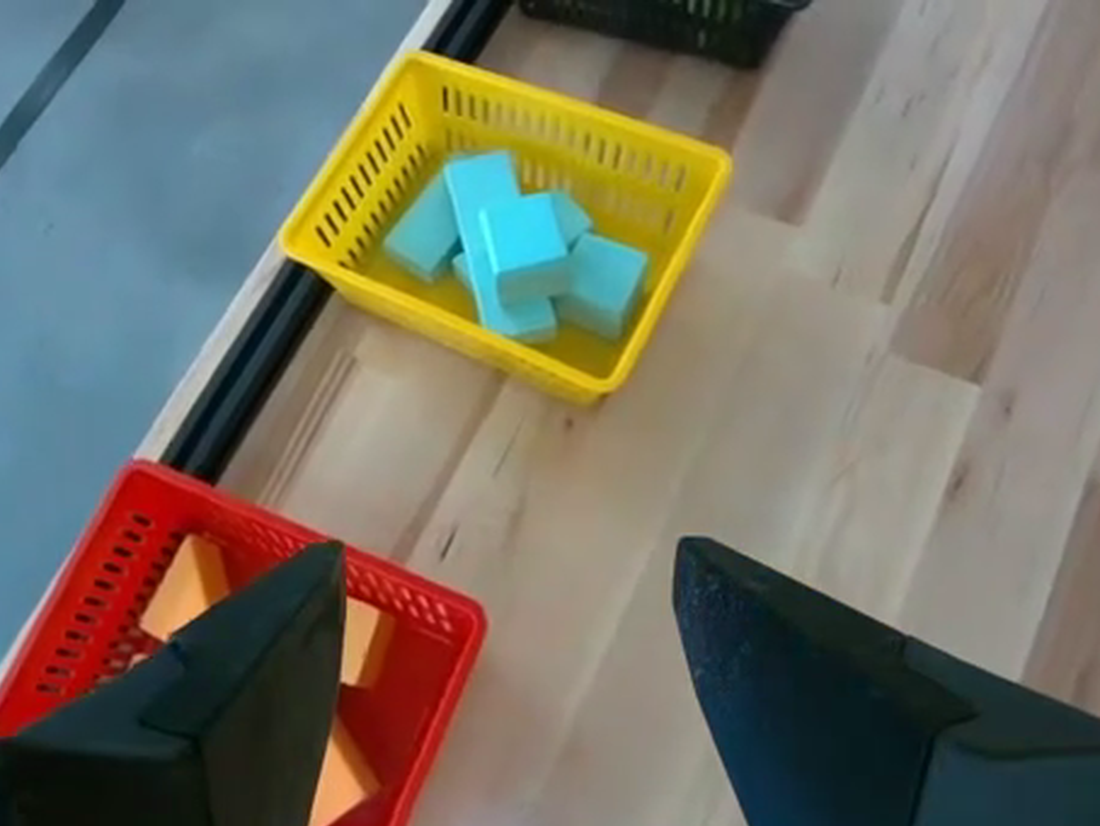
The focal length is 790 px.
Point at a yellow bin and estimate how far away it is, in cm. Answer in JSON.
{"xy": [645, 178], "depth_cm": 32.7}
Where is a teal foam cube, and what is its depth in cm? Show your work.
Pixel: (526, 250)
Edge pixels: (516, 200), (537, 297)
Apparent size = sqrt((537 - 516)^2 + (297 - 200)^2) = 99 px
Real size: about 3.8 cm
Distance from the camera = focal length * real size / apparent size = 790 * 3.8 / 99 = 30.3 cm
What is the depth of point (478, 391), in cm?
35.1
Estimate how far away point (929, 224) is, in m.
0.344
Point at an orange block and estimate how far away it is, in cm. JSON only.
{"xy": [192, 584], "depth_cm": 31.5}
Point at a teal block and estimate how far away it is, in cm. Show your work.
Pixel: (425, 233)
Edge pixels: (403, 268), (451, 207)
Apparent size = sqrt((451 - 403)^2 + (268 - 207)^2) = 78 px
Real size: about 3.6 cm
Distance from the camera = focal length * real size / apparent size = 790 * 3.6 / 78 = 36.5 cm
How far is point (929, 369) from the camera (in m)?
0.323
